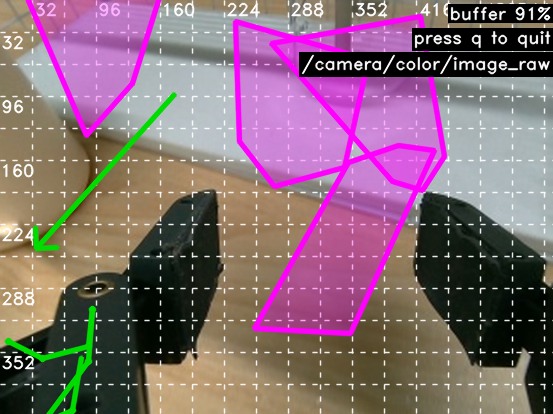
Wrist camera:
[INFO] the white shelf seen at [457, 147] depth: 18.3 cm
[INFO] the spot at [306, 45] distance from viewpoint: 20.8 cm
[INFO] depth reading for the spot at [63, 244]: 20.2 cm
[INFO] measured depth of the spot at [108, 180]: 22.8 cm
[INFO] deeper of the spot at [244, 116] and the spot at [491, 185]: The spot at [244, 116]
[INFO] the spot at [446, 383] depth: 13.4 cm
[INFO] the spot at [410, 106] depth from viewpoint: 20.6 cm
